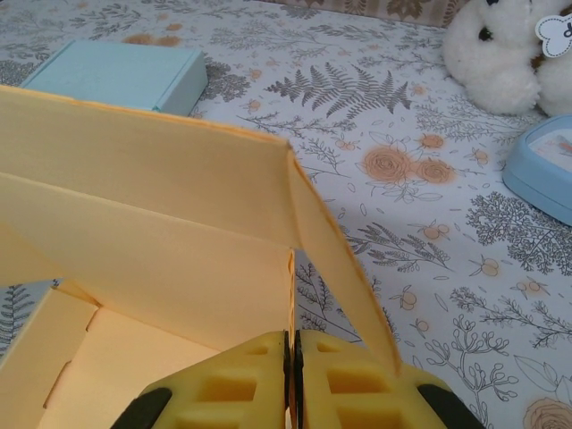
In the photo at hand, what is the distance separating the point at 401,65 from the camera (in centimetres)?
40.9

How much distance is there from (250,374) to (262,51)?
433 mm

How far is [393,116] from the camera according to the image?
14.00 inches

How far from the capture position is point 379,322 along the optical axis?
0.201 ft

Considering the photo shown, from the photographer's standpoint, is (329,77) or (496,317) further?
(329,77)

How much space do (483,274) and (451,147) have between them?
133 mm

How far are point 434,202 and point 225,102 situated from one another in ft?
0.773

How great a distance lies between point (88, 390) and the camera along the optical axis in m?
0.203

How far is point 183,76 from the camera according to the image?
0.333 meters

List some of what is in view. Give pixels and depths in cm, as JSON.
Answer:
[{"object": "box wall", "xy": [162, 223], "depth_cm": 9.4}]

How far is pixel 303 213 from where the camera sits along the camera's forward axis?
0.065 metres

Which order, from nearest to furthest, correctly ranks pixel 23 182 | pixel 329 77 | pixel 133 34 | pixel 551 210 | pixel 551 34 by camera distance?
pixel 23 182 → pixel 551 210 → pixel 551 34 → pixel 329 77 → pixel 133 34

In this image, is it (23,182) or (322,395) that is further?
(23,182)

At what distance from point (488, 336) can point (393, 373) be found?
20.0 centimetres

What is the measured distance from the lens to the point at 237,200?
72 millimetres

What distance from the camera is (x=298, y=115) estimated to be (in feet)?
1.180

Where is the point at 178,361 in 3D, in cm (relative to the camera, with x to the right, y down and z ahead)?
(-6.4, 8.6, 20.2)

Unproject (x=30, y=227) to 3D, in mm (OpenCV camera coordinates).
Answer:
(-97, 5, 130)
